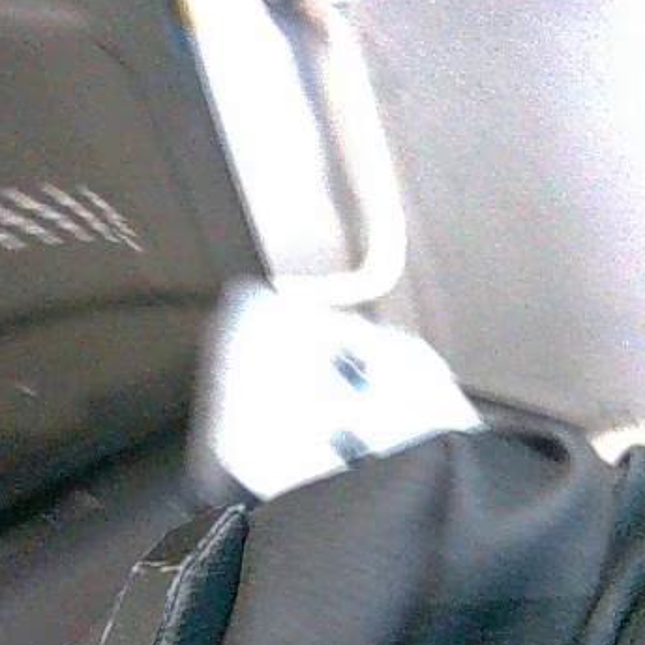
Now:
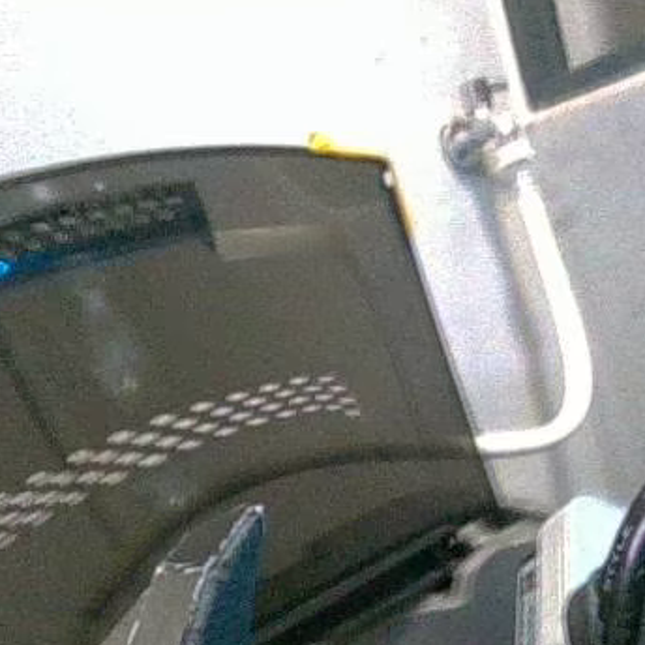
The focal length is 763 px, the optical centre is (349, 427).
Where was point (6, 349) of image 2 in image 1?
out of view
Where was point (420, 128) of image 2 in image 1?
out of view
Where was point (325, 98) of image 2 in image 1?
out of view
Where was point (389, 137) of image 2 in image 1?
out of view
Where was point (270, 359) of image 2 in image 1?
[27, 170]
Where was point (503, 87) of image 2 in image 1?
out of view
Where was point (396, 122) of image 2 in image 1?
out of view
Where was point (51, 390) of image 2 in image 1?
out of view
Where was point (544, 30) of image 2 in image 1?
out of view
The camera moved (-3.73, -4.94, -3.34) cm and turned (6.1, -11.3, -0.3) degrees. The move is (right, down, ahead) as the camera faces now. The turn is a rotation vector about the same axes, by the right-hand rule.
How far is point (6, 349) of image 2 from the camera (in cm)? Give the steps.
Match in image 1: out of view, so can't triangulate
Depth by eye ≈ 38.7 cm
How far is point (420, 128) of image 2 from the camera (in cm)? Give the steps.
Match in image 1: out of view, so can't triangulate
Depth by eye ≈ 76.2 cm
